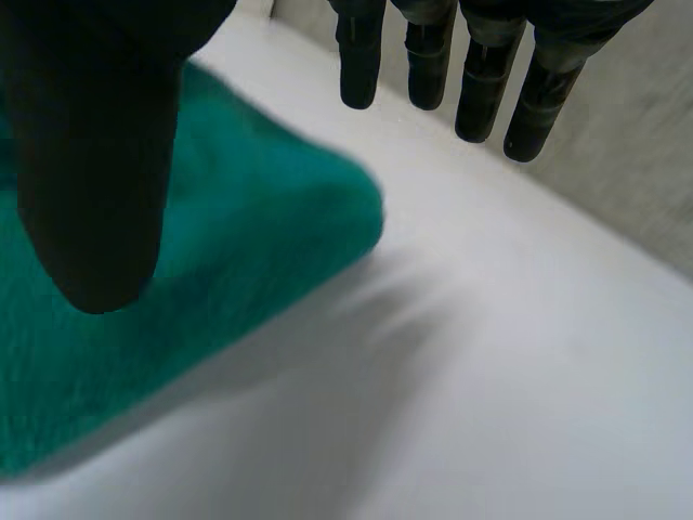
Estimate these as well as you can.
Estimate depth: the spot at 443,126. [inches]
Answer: 25.6in.
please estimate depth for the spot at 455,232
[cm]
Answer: 38.5cm.
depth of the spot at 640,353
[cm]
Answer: 34.5cm.
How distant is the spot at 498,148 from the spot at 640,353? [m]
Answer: 0.372m.
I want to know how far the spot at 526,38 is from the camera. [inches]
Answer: 22.4in.
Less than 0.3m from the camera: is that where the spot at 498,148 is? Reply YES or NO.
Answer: NO.
